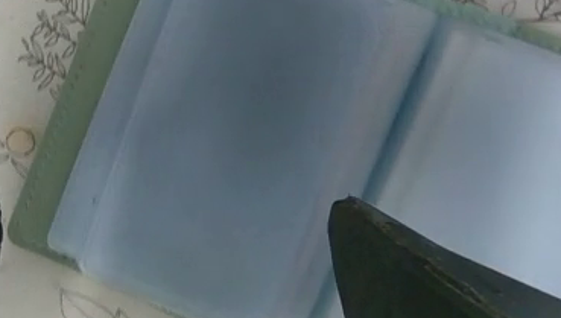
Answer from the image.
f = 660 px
Query: What's the camera depth reading for point (x=180, y=159)? Give it in meters.
Result: I'd say 0.167 m.
Query: What's the camera depth reading for point (x=379, y=166)? Give it in meters.
Result: I'd say 0.169 m.
Query: What's the camera depth reading for point (x=263, y=75)? Give it in meters.
Result: I'd say 0.166 m.
Query: What's the camera depth reading for point (x=283, y=139)? Give it in meters.
Result: I'd say 0.168 m.
Query: What's the camera depth reading for point (x=341, y=174)? Give it in meters.
Result: I'd say 0.169 m.
